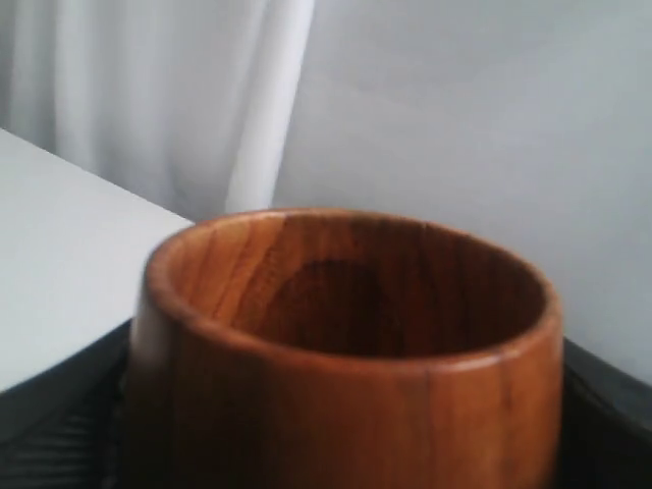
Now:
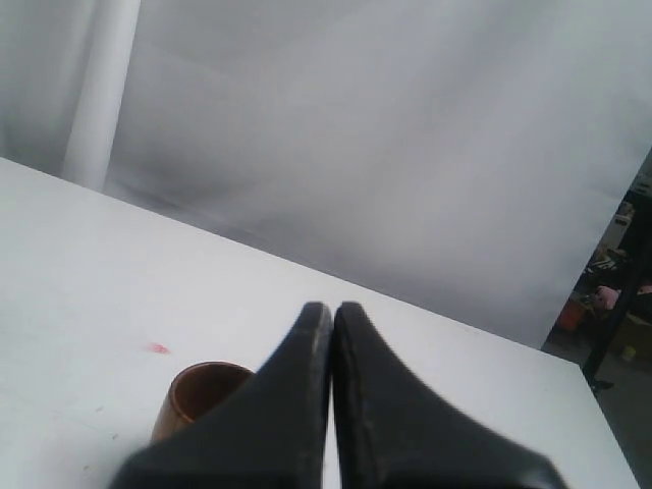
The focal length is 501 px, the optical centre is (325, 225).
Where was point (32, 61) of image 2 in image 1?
[195, 92]
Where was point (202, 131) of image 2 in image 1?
[378, 170]
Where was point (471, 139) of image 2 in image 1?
out of view
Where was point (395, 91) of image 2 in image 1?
out of view
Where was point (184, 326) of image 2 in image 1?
out of view
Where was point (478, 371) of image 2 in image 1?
out of view
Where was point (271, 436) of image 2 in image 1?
on the gripper
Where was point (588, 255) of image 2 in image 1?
out of view
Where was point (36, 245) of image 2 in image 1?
hidden
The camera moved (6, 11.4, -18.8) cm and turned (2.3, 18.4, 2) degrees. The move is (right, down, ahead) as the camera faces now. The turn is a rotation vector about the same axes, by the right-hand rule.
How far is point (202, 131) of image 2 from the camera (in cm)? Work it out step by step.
Match in image 1: (378, 170)
Lens distortion: small
With the camera's turn undone = (378, 170) rotated by (-2.3, -18.4, -2) degrees = (214, 191)
Parallax in y = 191 − 131 = 60 px
Pixels from centre = 191 − 225 = -34 px
Depth = (focal length × move down − pixels from centre × move ahead) / parallax = (501 × 11.4 − (-34) × (-18.8)) / 60 = (5711.4 − 639.2) / 60 = 5072.2 / 60 = 84.5 cm
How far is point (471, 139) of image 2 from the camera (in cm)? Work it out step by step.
Match in image 1: out of view, so can't triangulate
Estimated depth ≈ 74.6 cm
